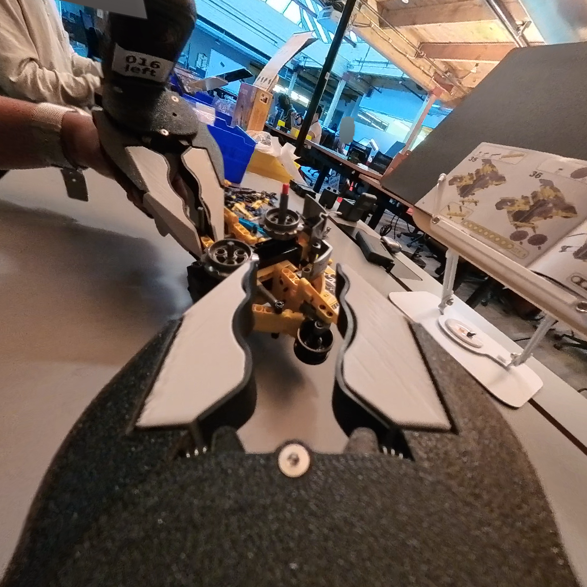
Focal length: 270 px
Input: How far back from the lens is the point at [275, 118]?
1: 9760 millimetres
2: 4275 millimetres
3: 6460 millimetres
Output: 2
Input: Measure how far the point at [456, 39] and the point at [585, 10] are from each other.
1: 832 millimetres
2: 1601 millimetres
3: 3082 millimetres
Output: 3
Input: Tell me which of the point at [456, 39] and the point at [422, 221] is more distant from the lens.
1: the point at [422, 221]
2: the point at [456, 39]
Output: 2
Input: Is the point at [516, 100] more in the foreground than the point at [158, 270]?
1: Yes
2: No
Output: 2
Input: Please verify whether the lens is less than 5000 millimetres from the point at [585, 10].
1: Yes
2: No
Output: 1
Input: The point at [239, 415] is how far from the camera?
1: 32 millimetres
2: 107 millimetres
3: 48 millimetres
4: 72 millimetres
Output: 4
